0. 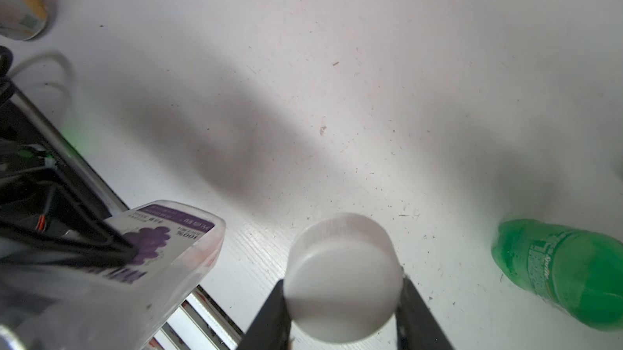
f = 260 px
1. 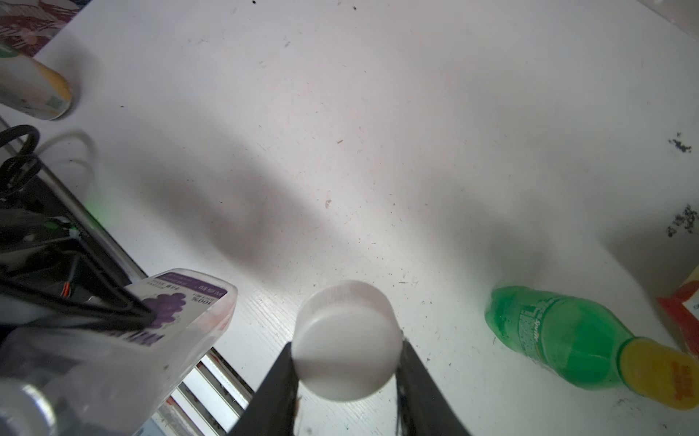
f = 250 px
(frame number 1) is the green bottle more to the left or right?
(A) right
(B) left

(A)

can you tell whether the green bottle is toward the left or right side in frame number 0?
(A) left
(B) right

(B)

